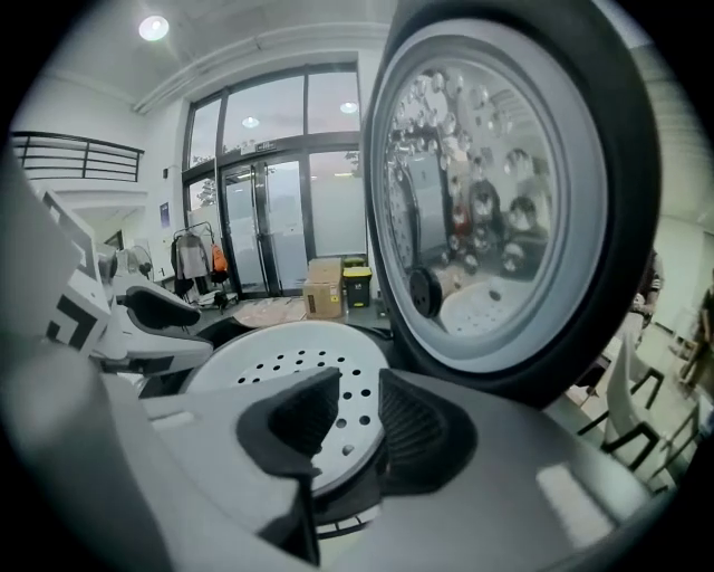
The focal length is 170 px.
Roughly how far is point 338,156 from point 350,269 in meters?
1.855

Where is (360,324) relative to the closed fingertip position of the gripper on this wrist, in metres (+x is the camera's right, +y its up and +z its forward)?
(0.044, -0.416, 1.972)

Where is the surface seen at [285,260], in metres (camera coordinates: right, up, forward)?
(-1.267, 0.457, 2.773)

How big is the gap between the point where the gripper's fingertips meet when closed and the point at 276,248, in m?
3.025

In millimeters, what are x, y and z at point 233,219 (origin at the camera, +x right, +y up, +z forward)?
(-2171, 1183, 2436)

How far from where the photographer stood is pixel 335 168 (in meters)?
2.365

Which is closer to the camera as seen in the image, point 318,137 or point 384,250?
point 384,250

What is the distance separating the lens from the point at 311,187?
2438mm

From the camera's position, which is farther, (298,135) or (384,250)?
(298,135)

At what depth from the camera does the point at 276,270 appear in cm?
279.3

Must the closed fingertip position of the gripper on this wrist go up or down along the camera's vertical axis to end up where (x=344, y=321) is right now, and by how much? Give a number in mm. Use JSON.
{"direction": "down", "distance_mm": 388}

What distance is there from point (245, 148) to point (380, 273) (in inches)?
136.57

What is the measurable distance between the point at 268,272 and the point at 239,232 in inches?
34.53

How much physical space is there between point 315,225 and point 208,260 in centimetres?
210.8

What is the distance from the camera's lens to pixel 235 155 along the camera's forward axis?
2030mm

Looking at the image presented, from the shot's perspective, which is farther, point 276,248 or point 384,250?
point 276,248

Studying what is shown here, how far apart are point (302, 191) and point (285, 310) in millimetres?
1906

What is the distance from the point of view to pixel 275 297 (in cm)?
290.9

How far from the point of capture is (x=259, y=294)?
2.865 m

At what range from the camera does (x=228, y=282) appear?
2.706 m

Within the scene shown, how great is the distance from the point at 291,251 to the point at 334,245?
738 mm

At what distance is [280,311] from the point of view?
2408mm

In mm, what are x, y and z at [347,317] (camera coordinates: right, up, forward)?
(-140, -411, 2225)

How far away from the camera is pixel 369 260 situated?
2.763 metres

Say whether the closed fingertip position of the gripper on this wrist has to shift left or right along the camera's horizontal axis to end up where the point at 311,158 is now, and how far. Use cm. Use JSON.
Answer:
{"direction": "left", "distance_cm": 73.7}
